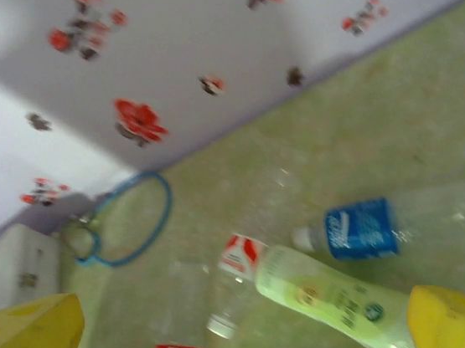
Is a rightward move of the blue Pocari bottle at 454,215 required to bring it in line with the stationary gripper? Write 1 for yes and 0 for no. 0
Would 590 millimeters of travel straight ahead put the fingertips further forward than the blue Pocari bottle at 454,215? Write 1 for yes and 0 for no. 1
